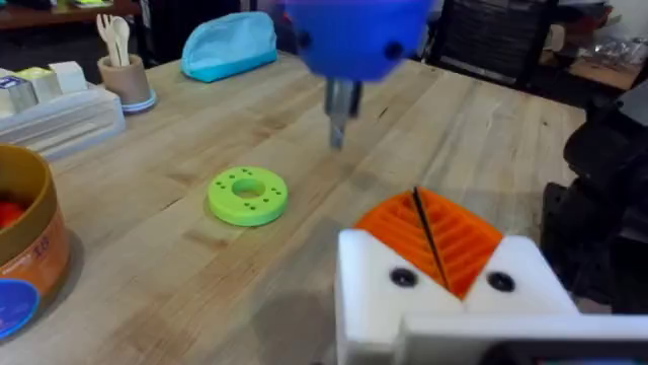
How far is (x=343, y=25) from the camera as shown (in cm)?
9.5

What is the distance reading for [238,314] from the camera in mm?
312

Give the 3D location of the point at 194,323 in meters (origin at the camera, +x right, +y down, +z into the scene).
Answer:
(-0.103, 0.112, 0.301)

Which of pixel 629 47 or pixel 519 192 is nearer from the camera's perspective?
pixel 519 192

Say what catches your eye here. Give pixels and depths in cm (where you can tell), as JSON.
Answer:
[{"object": "white tray", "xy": [56, 106], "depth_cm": 44.9}, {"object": "lime-green ring disc", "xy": [248, 195]}, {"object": "blue pouch", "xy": [228, 46], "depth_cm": 69.1}, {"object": "pen cup", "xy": [128, 78], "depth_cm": 52.6}, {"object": "bucket", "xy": [36, 228], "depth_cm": 25.5}]

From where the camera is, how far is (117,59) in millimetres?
536

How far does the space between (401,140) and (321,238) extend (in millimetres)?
270

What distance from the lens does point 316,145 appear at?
21.51 inches

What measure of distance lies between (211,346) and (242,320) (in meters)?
0.031

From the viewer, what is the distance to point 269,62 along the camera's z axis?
0.790m

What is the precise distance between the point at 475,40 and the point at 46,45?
278.1 centimetres

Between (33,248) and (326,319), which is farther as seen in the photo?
(326,319)

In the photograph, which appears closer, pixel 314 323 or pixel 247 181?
pixel 314 323

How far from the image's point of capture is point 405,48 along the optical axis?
107 millimetres

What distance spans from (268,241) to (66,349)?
0.185 meters

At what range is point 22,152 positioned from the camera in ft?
0.977

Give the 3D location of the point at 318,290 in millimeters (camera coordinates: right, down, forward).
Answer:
(-3, 97, 342)

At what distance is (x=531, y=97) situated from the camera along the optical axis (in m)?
0.821
